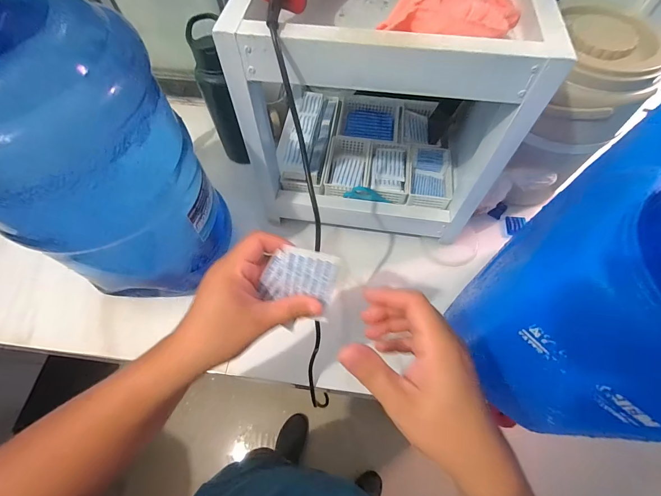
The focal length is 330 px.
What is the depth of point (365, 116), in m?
0.66
